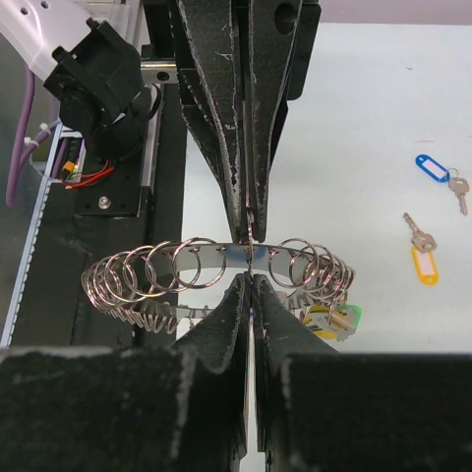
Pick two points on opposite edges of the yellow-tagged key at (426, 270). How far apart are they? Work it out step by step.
Actual size ~ 3.6 cm
Edge pixels: (422, 253), (430, 284)
Apparent size = sqrt((430 - 422)**2 + (284 - 253)**2) = 32 px
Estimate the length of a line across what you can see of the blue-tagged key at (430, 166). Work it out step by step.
Actual size ~ 4.7 cm
Edge pixels: (417, 156), (447, 179)
Apparent size = sqrt((447 - 417)**2 + (179 - 156)**2) = 38 px
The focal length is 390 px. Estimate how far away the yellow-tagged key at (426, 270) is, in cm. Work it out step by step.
Depth = focal length * actual size / apparent size = 390 * 3.6 / 32 = 43.9 cm
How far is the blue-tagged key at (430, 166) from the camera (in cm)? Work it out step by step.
Depth = focal length * actual size / apparent size = 390 * 4.7 / 38 = 48.2 cm
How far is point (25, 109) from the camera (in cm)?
37.9
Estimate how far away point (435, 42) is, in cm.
59.3
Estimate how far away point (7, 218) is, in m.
0.43
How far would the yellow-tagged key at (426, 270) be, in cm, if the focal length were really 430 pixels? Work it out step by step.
Depth = focal length * actual size / apparent size = 430 * 3.6 / 32 = 48.4 cm
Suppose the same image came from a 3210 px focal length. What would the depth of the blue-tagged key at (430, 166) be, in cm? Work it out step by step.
Depth = focal length * actual size / apparent size = 3210 * 4.7 / 38 = 397.0 cm
